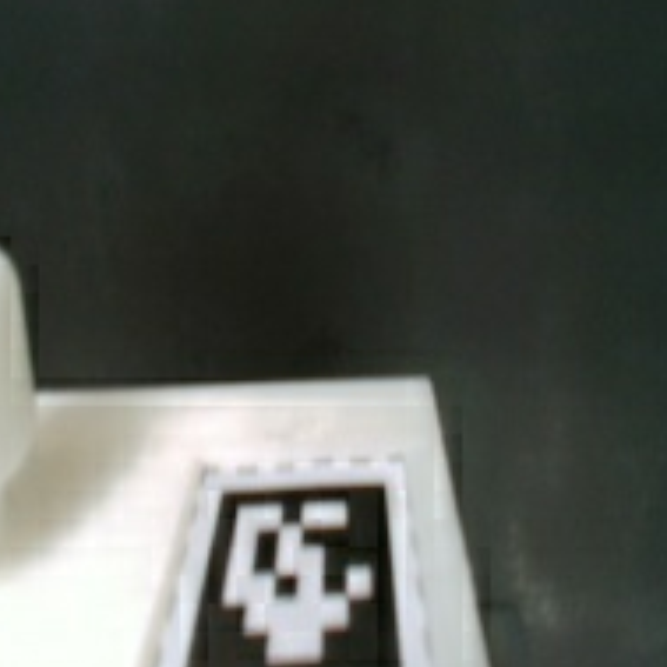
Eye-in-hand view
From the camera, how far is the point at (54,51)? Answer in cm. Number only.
13.3

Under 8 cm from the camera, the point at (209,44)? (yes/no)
no

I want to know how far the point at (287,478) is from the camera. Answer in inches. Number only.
3.6

